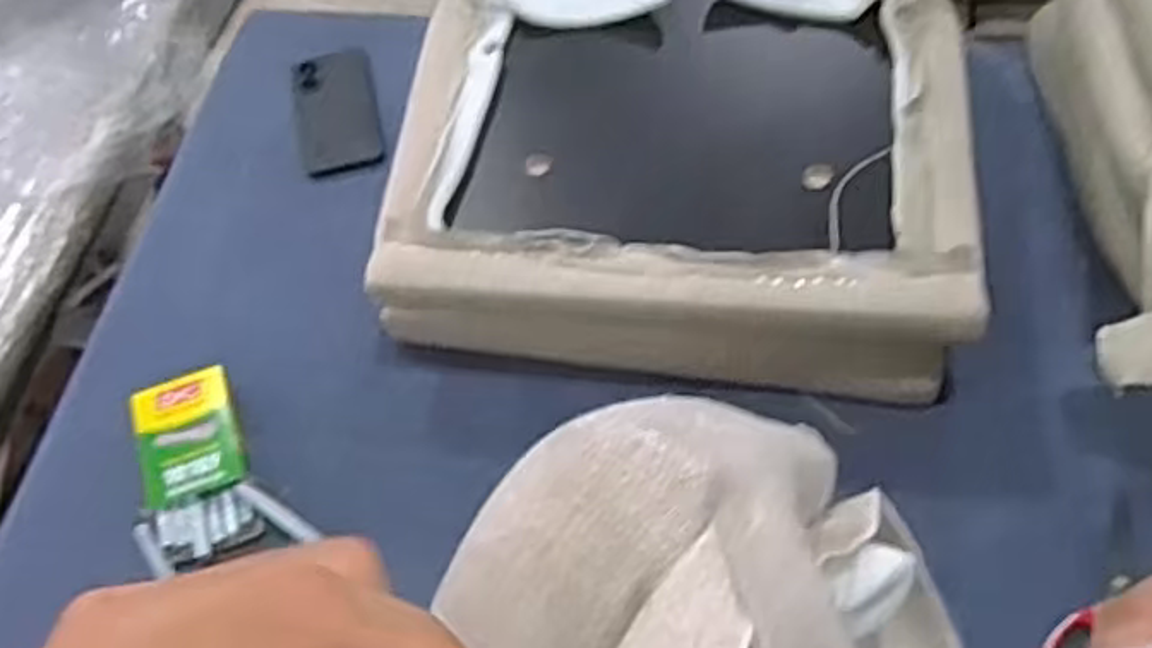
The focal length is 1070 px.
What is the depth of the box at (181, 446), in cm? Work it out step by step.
Edges: (170, 379), (199, 496)
Real size across the view ≈ 9.8 cm
Apparent size = √((199 - 170)² + (496 - 379)²) = 121 px
Depth = focal length · real size / apparent size = 1070 · 9.8 / 121 = 86.7 cm
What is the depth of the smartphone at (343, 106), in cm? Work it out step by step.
Edges: (324, 54), (346, 170)
Real size across the view ≈ 11.9 cm
Apparent size = √((346 - 324)² + (170 - 54)²) = 118 px
Depth = focal length · real size / apparent size = 1070 · 11.9 / 118 = 107.9 cm
